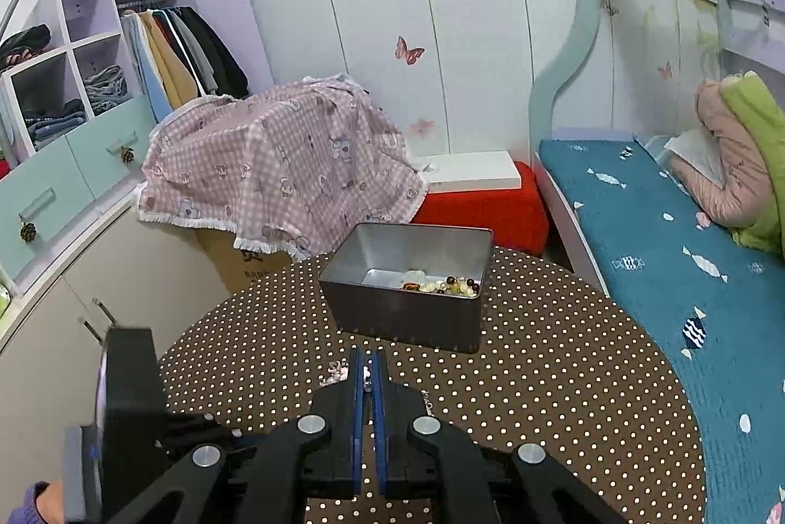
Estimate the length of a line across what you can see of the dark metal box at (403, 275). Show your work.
Real span ≈ 11.6 cm
Opposite edges: (395, 340), (411, 224)
Span in pixels = sqrt((411 - 395)^2 + (340 - 224)^2) = 117 px
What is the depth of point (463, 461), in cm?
6.5
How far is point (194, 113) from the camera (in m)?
1.007
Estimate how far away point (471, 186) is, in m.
1.209
